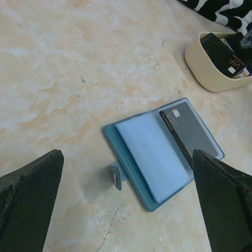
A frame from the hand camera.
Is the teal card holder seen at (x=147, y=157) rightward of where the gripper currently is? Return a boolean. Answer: true
